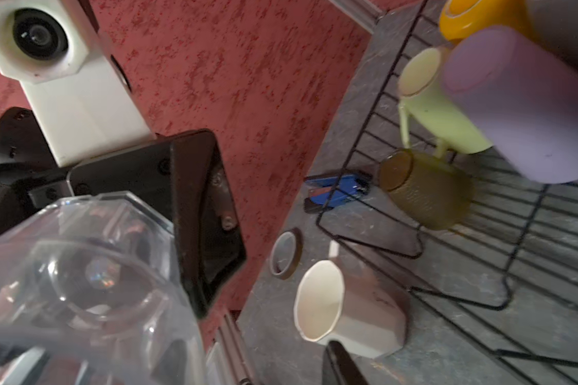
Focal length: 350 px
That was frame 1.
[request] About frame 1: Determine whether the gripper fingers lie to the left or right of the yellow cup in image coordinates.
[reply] left
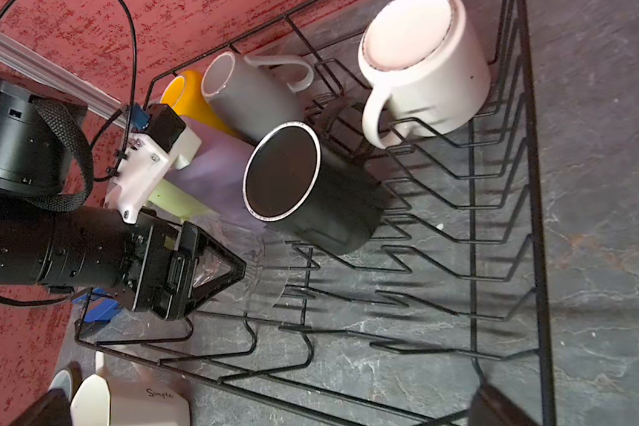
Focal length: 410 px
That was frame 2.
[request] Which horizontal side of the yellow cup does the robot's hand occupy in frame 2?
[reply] right
